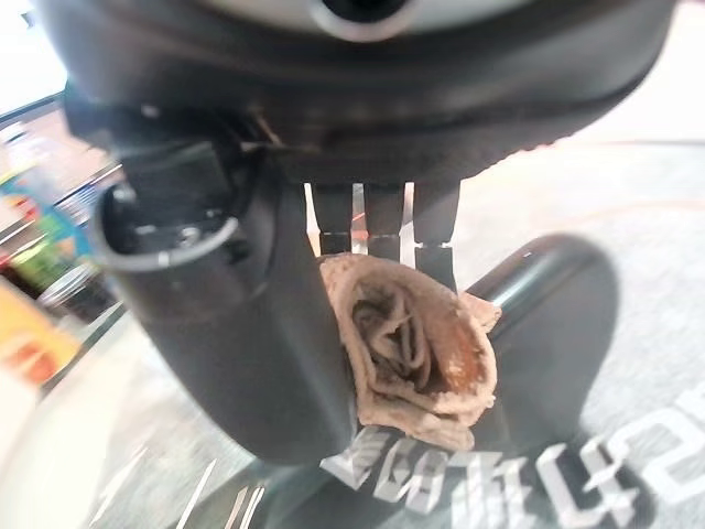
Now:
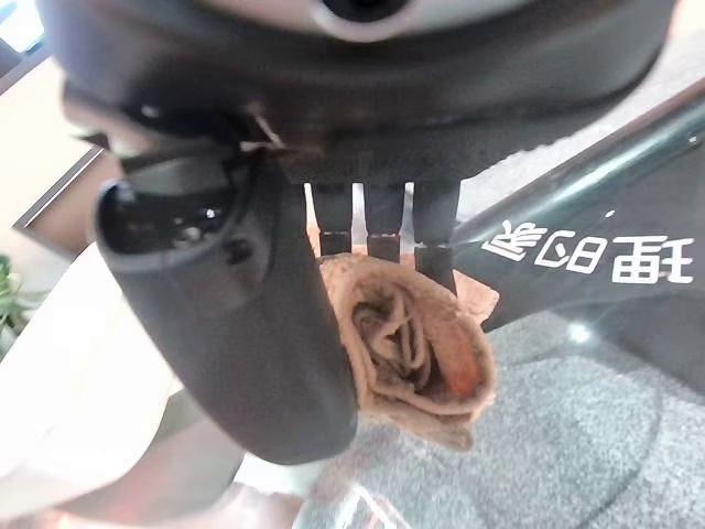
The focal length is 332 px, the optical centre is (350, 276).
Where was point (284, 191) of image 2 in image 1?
on the gripper
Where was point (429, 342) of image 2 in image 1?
moved
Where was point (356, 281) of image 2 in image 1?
moved
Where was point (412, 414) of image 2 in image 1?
moved
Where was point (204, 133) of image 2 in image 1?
on the gripper
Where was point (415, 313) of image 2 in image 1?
moved
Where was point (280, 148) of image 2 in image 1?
on the gripper
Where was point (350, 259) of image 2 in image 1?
moved
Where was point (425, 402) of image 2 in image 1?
moved
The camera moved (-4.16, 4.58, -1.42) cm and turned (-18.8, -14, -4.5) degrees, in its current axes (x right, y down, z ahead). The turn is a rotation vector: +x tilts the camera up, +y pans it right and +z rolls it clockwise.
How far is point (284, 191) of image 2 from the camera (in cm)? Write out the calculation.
Same point in image 1: it moves with the camera, so can't triangulate
Depth by eye ≈ 5.6 cm
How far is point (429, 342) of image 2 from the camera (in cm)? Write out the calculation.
Same point in image 1: it moved, so can't triangulate
Depth by eye ≈ 8.9 cm
